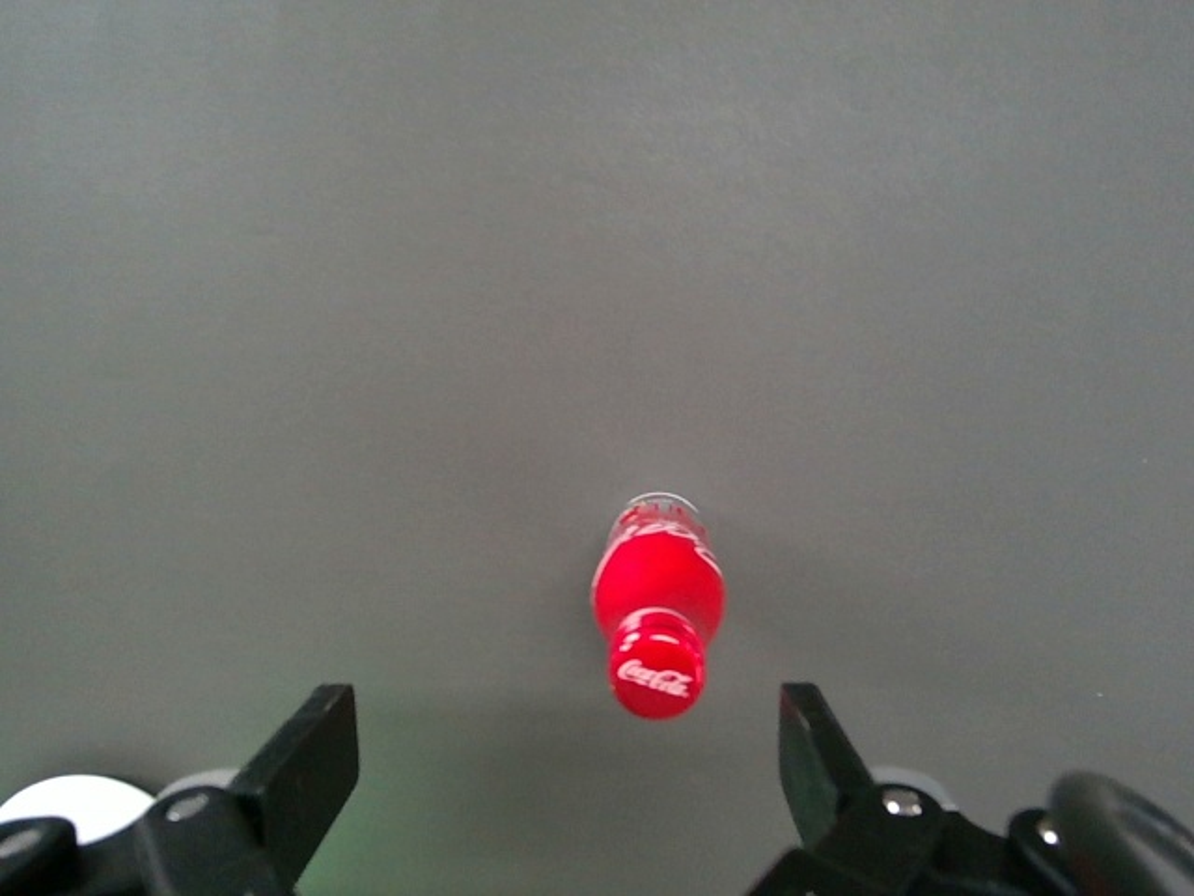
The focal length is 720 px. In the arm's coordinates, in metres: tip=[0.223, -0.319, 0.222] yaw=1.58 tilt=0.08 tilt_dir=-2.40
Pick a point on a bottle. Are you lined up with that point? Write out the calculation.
Bottle: pixel (657, 583)
Where the gripper would land: (600, 563)
Offset right in the picture ≈ 0.022 m
Offset up in the picture ≈ -0.001 m
Picture right, in the arm's axes = (cos(yaw), sin(yaw)) = (cos(1.58), sin(1.58)) = (-0.009, 1.000)
Picture up, in the arm's axes = (-sin(yaw), cos(yaw)) = (-1.000, -0.009)
Move = offset right × picture right + offset up × picture up = 0.022 × (-0.009, 1.000) + (-0.001) × (-1.000, -0.009) = (0.001, 0.022) m
Target = tip + move = (0.223, -0.319) + (0.001, 0.022) = (0.224, -0.297) m
Length of the move = √(0.001² + 0.022²) = 0.022 m
Lined up (within 0.02 m)? 0.022 ≥ 0.02, so no
